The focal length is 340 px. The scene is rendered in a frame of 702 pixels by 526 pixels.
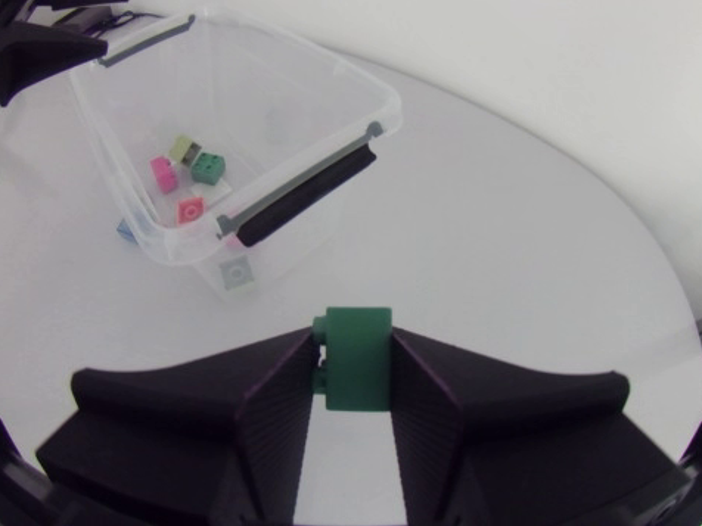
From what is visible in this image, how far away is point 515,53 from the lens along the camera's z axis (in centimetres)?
42.0

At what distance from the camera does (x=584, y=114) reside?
44.0cm

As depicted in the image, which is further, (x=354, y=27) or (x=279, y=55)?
(x=354, y=27)

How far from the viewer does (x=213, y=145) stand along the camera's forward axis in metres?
0.395

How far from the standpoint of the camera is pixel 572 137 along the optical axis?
1.604ft

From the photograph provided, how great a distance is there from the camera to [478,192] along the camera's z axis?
1.392ft

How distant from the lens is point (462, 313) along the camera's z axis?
0.341 metres

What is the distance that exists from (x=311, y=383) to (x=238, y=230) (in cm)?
9.7

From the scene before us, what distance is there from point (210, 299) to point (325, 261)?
4.88 inches

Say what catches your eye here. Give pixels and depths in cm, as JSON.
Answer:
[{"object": "dark green brick", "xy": [356, 358], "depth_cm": 9.5}, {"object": "container", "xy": [369, 99], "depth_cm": 22.6}]

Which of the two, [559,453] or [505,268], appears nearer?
[559,453]

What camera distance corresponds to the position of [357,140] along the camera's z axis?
0.651 ft

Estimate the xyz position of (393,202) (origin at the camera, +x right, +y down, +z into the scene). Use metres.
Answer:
(0.050, -0.072, 0.394)

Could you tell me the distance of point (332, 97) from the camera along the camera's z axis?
0.820 ft

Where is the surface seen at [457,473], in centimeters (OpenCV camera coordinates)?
(1.6, 3.3, 4.3)

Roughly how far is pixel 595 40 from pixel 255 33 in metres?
0.490

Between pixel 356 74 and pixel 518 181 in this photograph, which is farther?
pixel 518 181

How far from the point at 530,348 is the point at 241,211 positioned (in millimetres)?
332
